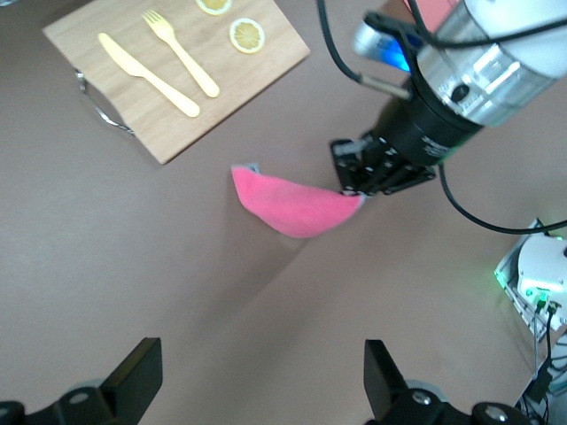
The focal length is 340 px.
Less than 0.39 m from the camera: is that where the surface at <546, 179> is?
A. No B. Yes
A
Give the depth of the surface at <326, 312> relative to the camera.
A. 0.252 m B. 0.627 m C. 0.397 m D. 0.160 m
B
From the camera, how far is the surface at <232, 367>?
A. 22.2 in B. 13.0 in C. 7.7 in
A
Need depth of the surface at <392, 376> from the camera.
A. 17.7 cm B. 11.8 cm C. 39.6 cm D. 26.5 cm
B
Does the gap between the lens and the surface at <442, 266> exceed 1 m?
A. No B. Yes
A
